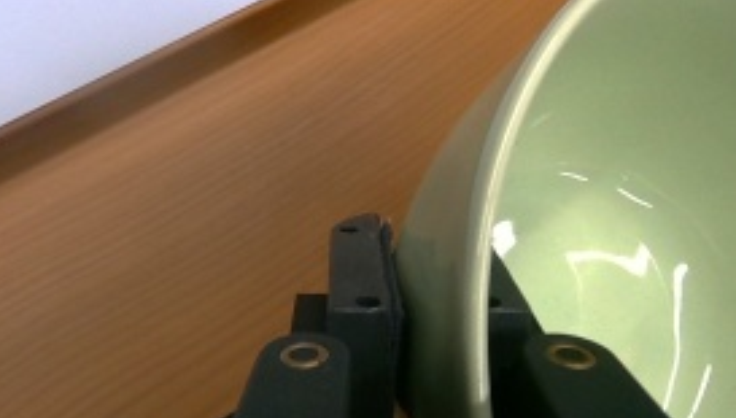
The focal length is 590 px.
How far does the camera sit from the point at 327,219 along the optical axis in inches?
6.40

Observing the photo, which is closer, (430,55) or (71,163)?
(71,163)

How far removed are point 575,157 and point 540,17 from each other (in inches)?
3.82

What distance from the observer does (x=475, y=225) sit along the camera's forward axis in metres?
0.071

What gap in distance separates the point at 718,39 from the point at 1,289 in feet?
0.503

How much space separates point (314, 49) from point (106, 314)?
0.094 metres

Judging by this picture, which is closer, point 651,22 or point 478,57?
point 651,22

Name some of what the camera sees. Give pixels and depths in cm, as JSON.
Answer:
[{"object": "tray", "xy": [44, 262], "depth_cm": 13.6}]

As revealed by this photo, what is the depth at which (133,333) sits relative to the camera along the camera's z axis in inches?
5.46

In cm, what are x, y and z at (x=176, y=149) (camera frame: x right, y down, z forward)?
(-5.1, -1.6, 15.4)

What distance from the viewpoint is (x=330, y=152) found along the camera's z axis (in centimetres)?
16.8

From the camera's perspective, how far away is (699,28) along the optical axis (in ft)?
0.316

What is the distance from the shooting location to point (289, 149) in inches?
6.47

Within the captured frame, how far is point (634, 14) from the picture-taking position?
0.093 meters

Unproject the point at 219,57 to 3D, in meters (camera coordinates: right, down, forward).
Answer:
(-0.041, -0.041, 0.161)

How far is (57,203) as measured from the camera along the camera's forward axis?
141mm

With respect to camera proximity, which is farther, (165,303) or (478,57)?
(478,57)

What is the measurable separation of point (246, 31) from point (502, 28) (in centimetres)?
8.8
